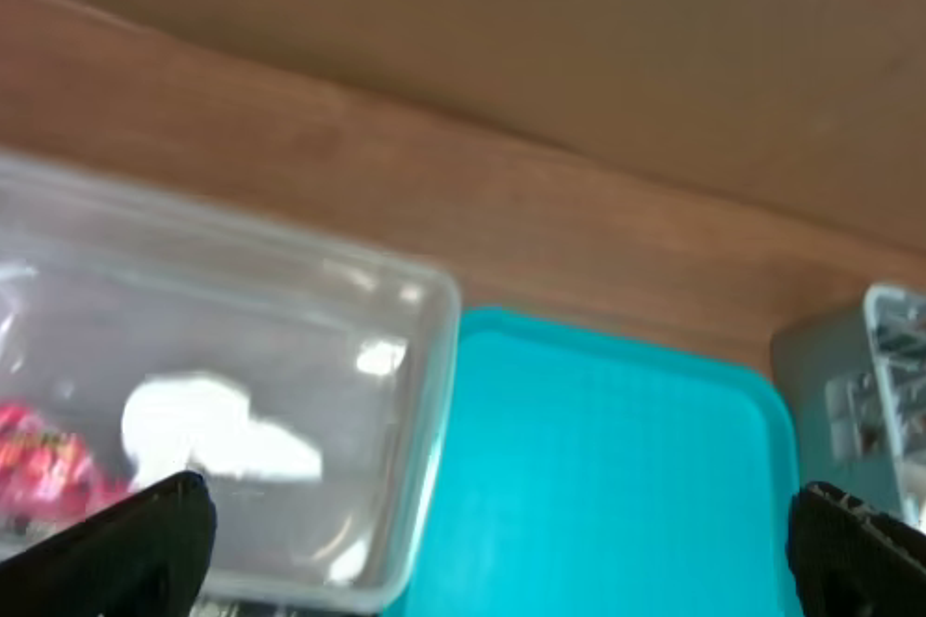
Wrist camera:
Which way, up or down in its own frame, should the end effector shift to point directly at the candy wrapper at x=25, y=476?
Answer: Move the gripper down.
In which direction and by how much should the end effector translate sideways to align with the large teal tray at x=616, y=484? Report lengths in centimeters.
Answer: Estimate: 8.3 centimeters right.
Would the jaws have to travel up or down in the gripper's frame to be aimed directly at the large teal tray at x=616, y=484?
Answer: The gripper should go down.
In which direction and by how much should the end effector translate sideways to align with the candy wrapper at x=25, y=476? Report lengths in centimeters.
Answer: Estimate: 25.2 centimeters left.
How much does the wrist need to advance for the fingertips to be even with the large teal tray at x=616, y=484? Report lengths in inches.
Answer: About 10.6 inches.
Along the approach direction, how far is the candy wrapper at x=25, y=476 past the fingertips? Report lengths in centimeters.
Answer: About 16.9 centimeters, forward only.
